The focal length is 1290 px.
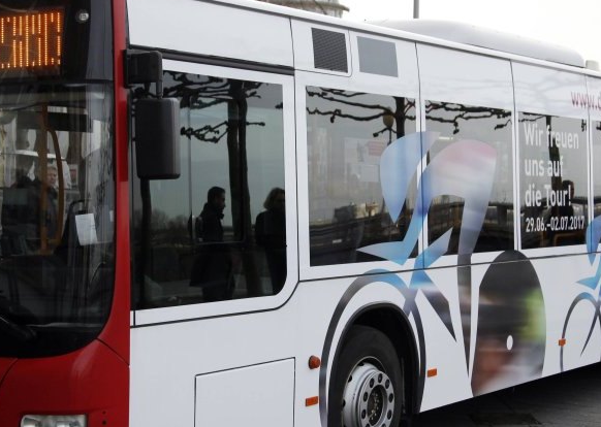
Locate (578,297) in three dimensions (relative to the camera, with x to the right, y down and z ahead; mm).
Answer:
(2317, 700, 10713)

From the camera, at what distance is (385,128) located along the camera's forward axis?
820 cm

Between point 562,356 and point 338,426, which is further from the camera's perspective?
point 562,356

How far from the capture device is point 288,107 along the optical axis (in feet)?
24.0

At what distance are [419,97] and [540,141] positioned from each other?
6.56ft

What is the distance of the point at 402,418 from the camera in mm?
8481

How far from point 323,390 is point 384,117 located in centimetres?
183

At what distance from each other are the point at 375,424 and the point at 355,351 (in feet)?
1.94

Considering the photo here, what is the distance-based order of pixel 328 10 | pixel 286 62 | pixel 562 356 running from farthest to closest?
pixel 328 10 → pixel 562 356 → pixel 286 62

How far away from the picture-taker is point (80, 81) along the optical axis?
19.8 feet

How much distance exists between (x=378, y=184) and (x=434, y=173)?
76cm

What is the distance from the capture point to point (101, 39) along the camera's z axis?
6050 millimetres

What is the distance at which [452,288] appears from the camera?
8.85 metres

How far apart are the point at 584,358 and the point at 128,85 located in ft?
19.8

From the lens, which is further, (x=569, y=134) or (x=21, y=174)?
(x=569, y=134)

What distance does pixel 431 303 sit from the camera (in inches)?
338

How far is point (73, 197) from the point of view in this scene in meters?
5.99

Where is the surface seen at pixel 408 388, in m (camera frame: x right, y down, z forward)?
(0.71, 1.16, 8.54)

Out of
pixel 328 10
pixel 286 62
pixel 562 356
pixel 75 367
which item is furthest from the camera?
pixel 328 10

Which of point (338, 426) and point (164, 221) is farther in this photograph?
point (338, 426)

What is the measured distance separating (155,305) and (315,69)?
2.02 m

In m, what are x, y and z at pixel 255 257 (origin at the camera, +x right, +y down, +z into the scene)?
(-0.24, 0.24, 6.97)

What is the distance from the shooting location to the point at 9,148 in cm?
610
